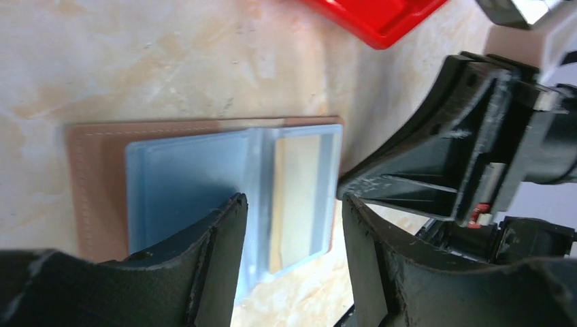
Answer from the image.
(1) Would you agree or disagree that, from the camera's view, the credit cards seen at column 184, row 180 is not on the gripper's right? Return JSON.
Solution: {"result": "agree"}
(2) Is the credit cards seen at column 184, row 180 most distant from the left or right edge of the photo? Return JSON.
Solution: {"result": "right"}
